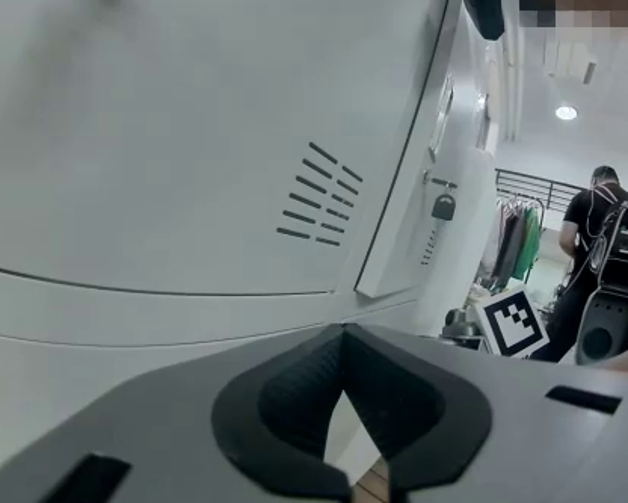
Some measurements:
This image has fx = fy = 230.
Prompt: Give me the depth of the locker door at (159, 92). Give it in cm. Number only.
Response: 6.9

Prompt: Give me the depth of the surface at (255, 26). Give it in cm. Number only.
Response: 7.7

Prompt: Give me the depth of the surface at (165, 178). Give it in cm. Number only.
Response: 8.5

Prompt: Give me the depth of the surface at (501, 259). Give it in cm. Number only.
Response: 153.1

